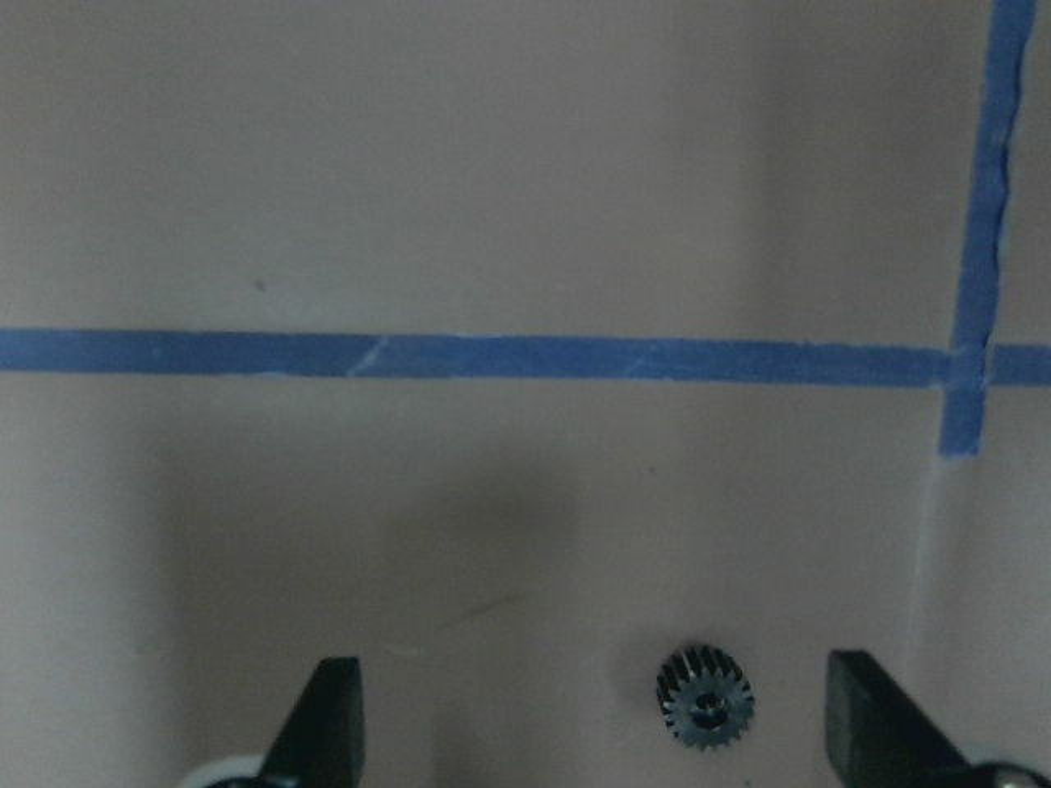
the small dark toothed bearing gear at (706, 698) width estimate: 2.2 centimeters.
the small dark toothed bearing gear at (706, 698) observed depth: 18.3 centimeters.
